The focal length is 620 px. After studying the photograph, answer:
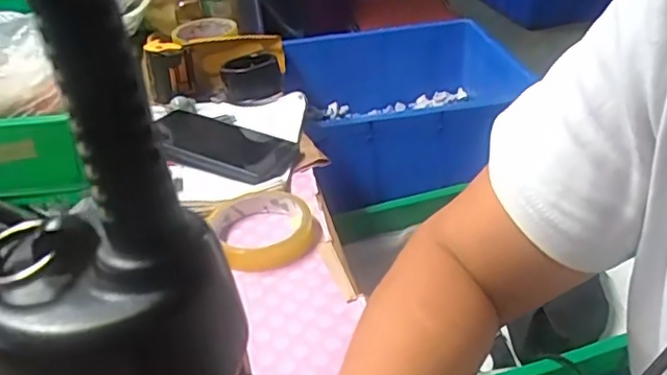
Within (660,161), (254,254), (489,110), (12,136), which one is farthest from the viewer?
(489,110)

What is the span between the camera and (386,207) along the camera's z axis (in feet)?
3.26

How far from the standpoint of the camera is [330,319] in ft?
1.52

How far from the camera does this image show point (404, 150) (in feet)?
3.60

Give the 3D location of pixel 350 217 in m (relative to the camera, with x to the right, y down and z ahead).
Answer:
(0.026, 0.047, 0.972)

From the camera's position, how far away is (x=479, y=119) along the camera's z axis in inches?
44.15

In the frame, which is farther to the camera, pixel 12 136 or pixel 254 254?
pixel 12 136

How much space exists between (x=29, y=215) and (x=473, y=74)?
1.22m

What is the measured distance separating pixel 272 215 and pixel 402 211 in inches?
18.15

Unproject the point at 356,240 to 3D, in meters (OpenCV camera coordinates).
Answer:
(0.037, 0.084, 0.984)

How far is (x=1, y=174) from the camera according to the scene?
0.58 metres

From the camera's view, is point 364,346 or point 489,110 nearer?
point 364,346

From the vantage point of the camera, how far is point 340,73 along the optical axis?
151.0cm

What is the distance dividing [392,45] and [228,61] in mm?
790

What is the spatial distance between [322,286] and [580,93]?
27.5cm

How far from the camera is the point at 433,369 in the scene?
299mm

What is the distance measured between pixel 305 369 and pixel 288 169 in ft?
0.85

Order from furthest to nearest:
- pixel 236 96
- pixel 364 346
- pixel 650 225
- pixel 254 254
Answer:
pixel 236 96 > pixel 254 254 > pixel 364 346 > pixel 650 225

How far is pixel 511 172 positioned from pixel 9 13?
98.4cm

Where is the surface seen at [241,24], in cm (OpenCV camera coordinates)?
(-14.7, -26.2, 99.6)

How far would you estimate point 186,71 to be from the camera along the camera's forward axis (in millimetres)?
806

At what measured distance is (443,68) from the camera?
1.60 metres

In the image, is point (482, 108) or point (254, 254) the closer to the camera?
point (254, 254)
